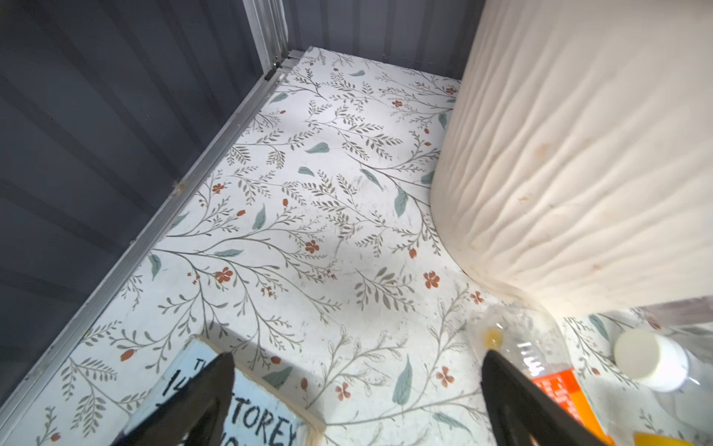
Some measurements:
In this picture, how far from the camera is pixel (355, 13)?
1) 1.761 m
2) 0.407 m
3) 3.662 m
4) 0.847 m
2) 0.407 m
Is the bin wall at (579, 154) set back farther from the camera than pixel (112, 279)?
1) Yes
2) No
2) No
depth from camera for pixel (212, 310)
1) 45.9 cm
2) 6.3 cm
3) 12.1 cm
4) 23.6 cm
4) 23.6 cm
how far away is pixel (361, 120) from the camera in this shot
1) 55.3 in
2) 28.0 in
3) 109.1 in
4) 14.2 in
4) 14.2 in
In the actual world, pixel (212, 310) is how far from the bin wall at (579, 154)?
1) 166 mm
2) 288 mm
2) 288 mm
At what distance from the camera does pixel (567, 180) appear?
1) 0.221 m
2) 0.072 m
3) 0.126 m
3) 0.126 m
